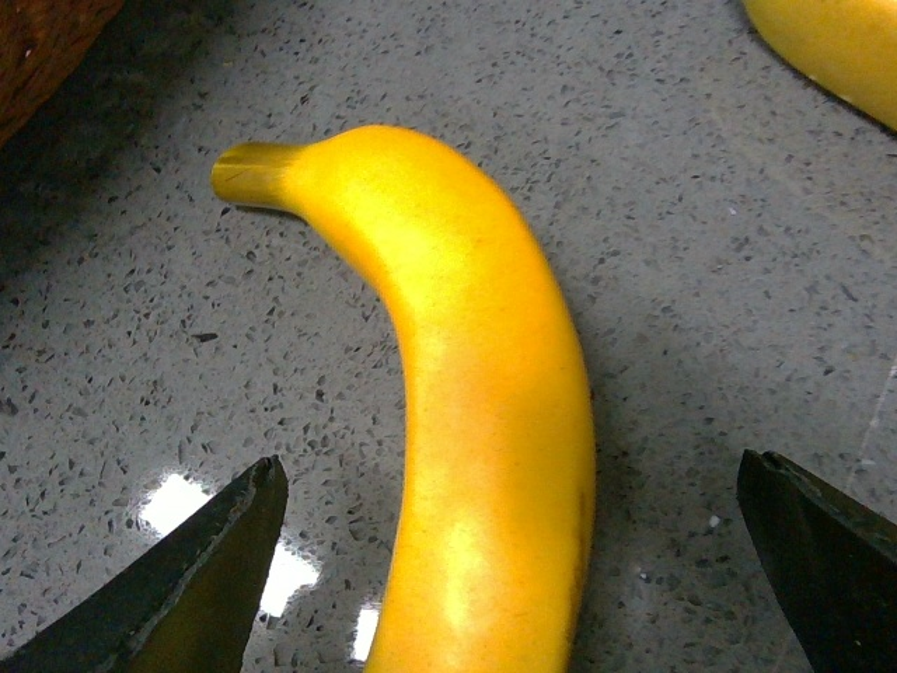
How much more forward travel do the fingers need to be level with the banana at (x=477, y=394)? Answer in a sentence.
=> Only counting the approach direction, the banana at (x=477, y=394) is forward of the fingertip plane by 0.6 cm.
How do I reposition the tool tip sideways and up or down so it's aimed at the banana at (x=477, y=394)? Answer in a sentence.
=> Centering the claw on the banana at (x=477, y=394) means moving it 0.3 cm left and 1.2 cm up.
